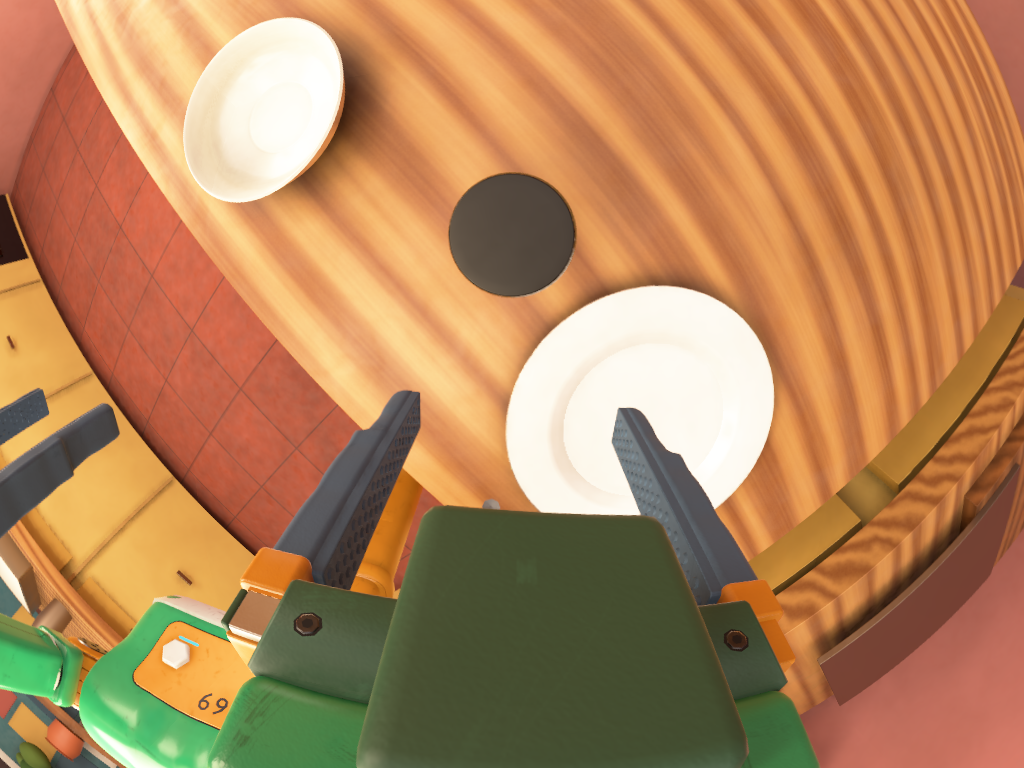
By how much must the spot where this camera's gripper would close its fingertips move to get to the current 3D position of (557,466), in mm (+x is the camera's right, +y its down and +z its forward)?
(39, 62, 200)

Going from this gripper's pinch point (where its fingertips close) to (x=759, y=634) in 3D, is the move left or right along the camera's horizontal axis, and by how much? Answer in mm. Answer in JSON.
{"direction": "right", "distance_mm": 39}

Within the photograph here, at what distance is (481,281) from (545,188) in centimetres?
5.8

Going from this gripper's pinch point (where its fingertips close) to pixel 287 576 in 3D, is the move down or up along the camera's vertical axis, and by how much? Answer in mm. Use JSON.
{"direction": "down", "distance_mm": 23}

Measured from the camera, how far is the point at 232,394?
4.529 ft

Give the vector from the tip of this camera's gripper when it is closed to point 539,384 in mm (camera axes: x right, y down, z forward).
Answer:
(20, -14, 168)

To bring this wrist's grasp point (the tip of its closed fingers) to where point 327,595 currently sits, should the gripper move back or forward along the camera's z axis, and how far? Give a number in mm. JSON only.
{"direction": "back", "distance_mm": 113}

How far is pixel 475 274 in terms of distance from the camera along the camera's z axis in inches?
8.05

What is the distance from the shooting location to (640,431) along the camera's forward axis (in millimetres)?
145

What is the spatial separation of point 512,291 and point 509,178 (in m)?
0.06

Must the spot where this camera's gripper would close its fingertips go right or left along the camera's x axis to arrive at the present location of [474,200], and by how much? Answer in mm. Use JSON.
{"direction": "left", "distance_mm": 21}

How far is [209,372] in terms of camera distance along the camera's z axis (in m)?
1.35

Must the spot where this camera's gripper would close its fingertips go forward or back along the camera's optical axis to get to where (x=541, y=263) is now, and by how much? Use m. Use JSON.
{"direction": "forward", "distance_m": 0.034}

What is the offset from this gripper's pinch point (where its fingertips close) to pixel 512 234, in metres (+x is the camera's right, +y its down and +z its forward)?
(-0.002, -0.089, 0.029)

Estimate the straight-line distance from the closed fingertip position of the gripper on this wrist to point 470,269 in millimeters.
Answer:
84

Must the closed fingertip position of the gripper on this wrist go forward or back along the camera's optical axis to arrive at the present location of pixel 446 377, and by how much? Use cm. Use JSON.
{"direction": "forward", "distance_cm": 18.5}

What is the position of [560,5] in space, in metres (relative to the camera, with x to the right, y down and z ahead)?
(0.040, -0.312, 0.234)

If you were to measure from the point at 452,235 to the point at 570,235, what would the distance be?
6.0 cm

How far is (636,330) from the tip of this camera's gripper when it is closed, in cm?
19.0

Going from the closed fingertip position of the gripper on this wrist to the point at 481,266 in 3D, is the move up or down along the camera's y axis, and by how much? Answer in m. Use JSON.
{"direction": "up", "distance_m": 0.074}
